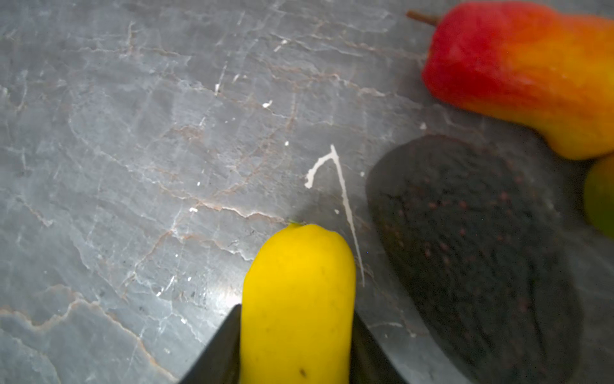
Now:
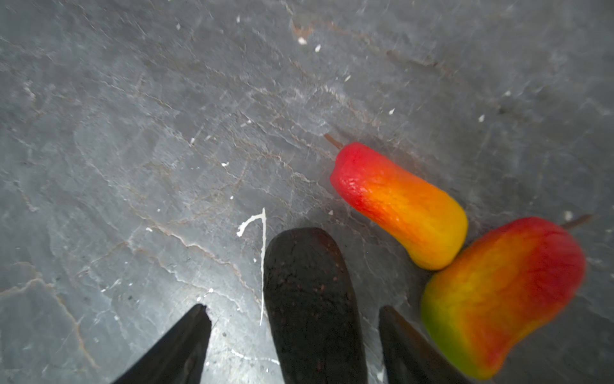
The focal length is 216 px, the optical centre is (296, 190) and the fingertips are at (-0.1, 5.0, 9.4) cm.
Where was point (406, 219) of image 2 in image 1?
[579, 81]
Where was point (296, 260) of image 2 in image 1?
[445, 172]
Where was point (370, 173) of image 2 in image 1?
[511, 28]
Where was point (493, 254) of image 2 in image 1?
out of view
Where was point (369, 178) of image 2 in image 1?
[511, 36]
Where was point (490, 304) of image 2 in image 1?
out of view
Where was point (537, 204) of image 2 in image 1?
out of view
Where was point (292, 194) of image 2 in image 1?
[365, 117]
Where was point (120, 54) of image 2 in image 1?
[96, 7]
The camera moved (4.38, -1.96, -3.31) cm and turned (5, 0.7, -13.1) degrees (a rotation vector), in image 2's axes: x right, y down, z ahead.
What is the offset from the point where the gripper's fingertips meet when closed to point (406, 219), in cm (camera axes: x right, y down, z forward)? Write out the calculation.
Match in image 1: (579, 81)
Lens distortion: small
With the camera's turn undone = (579, 81) rotated by (-5, -0.7, 13.1) degrees = (579, 168)
Shift in x = 579 - 406 = 173 px
Pixels from centre = 579 - 296 = 283 px
Depth = (focal length * move right - pixels from centre * move ahead) / shift = (216 * 4.38 - 283 * (-3.31)) / 173 = (946.08 - (-936.73)) / 173 = 1882.81 / 173 = 10.9 cm
Right of the camera = (x - centre x) * depth / focal length = (406 - 296) * 10.9 / 216 = 5.6 cm
Down from the camera = (y - centre y) * depth / focal length = (219 - 190) * 10.9 / 216 = 1.5 cm
Offset = (right, down, depth) - fingertips = (5.6, 1.5, 10.9) - (-0.1, 5.0, 9.4) = (5.7, -3.5, 1.5) cm
Between the fingers? no
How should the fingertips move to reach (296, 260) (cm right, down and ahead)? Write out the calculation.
Match in image 1: (445, 172)
Lens distortion: small
With the camera's turn undone = (445, 172) rotated by (-5, -0.7, 13.1) degrees = (440, 225)
Shift in x = 440 - 296 = 144 px
Pixels from centre = 440 - 296 = 144 px
Depth = (focal length * move right - pixels from centre * move ahead) / shift = (216 * 4.38 - 144 * (-3.31)) / 144 = (946.08 - (-476.64)) / 144 = 1422.72 / 144 = 9.9 cm
Right of the camera: about 0.0 cm
Down from the camera: about 3.0 cm
Offset = (right, down, depth) - fingertips = (0.0, 3.0, 9.9) - (-0.1, 5.0, 9.4) = (0.1, -2.0, 0.5) cm
Between the fingers? maybe
